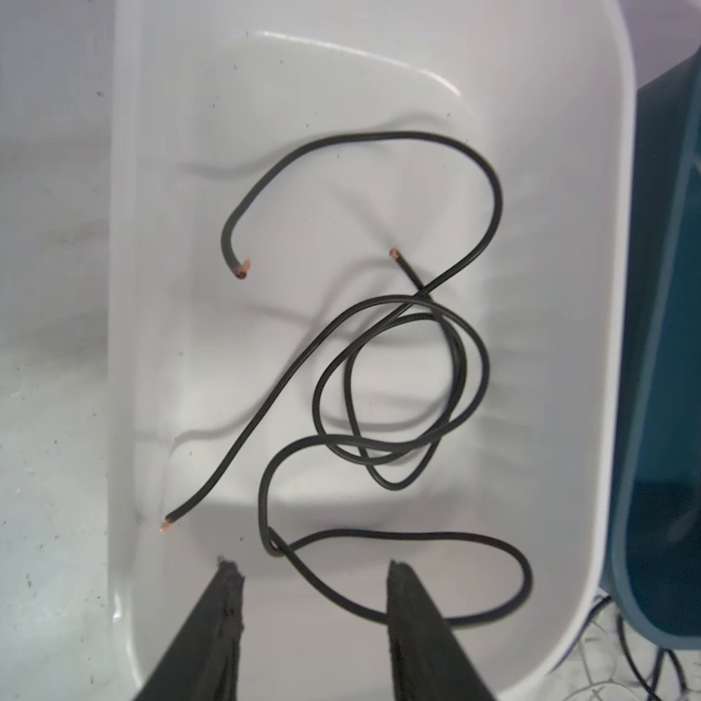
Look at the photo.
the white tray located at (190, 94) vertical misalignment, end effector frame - up: 0.101 m
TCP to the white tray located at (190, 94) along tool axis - 0.114 m
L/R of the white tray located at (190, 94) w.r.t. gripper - left
